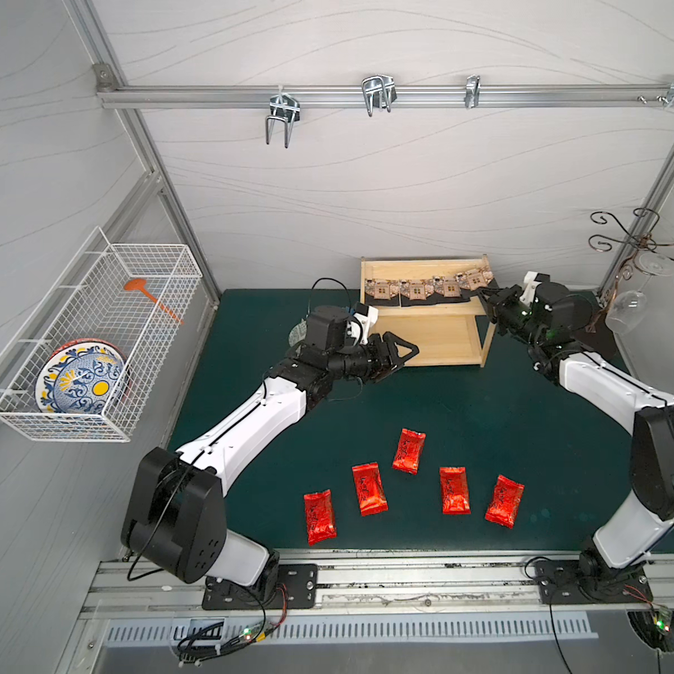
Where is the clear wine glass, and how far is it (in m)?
(627, 302), 0.922 m
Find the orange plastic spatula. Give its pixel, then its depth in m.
(135, 283), 0.802 m
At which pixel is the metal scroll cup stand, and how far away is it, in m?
(600, 243), 0.877 m
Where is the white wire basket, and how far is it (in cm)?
(127, 305), 77.4 cm
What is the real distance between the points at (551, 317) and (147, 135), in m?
0.916
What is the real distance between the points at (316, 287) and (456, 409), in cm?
50.4
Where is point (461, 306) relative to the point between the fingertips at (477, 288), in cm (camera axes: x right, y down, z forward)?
-3.1, 3.7, 2.5
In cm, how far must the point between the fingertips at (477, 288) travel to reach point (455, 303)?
5.9
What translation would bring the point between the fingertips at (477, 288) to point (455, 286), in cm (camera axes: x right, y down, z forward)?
-3.9, -1.0, 5.6
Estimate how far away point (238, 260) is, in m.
1.172
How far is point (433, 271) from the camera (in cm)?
99.5
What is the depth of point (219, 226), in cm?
109.0
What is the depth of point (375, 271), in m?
0.996
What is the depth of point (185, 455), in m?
0.455
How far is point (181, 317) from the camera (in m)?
0.750
